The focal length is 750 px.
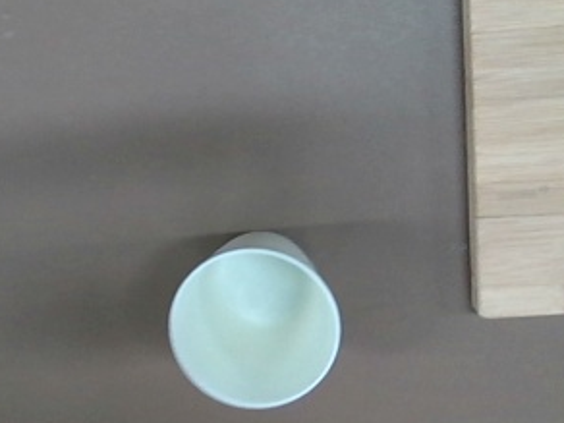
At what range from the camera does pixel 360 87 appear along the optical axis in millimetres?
395

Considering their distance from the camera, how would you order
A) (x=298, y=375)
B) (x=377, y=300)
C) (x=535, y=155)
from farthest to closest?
(x=377, y=300)
(x=535, y=155)
(x=298, y=375)

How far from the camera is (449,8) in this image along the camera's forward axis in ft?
1.27

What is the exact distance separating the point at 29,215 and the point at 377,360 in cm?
21.1

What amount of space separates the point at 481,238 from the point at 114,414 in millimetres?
230

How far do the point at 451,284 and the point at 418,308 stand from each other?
0.071 feet

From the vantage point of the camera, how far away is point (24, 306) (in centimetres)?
42.0

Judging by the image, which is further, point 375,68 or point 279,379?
point 375,68

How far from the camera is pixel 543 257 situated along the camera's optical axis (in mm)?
396

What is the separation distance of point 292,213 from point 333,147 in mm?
41

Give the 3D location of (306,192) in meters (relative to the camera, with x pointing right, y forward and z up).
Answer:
(0.012, 0.406, 0.010)

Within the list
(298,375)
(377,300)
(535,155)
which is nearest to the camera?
(298,375)

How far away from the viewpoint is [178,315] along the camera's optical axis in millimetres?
338

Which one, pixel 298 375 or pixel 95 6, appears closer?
pixel 298 375

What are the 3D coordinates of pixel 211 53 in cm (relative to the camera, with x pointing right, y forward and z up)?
(-3.8, 39.3, 8.3)

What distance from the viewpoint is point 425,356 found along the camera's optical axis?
42.2 centimetres

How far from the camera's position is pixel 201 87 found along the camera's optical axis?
1.300ft

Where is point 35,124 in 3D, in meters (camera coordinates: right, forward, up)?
(-0.135, 0.401, 0.047)

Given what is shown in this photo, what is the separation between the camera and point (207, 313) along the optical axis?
382mm

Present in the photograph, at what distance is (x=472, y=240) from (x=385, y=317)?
2.50 inches

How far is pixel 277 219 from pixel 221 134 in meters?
0.06

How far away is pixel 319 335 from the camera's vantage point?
1.173 ft

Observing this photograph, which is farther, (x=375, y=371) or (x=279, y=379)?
(x=375, y=371)
